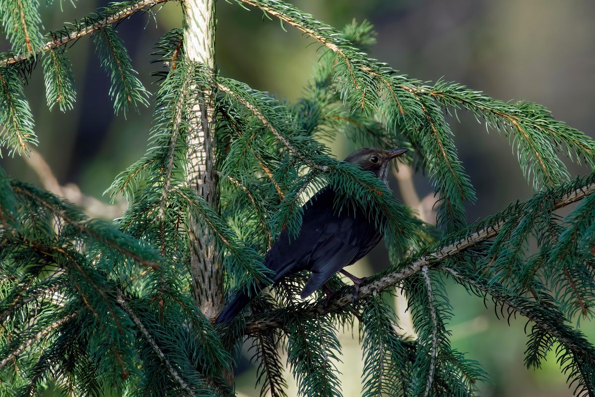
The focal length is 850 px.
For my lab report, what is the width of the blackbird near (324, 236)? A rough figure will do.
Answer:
8 centimeters
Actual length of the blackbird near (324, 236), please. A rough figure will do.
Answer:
24 centimeters
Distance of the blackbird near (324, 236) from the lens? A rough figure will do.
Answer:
81 centimeters
